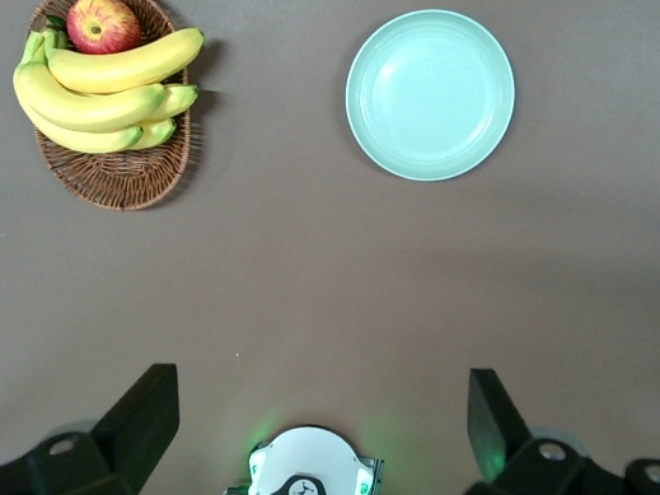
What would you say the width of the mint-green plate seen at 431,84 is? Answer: About 19.8 cm.
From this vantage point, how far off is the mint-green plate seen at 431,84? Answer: Around 59.9 cm.
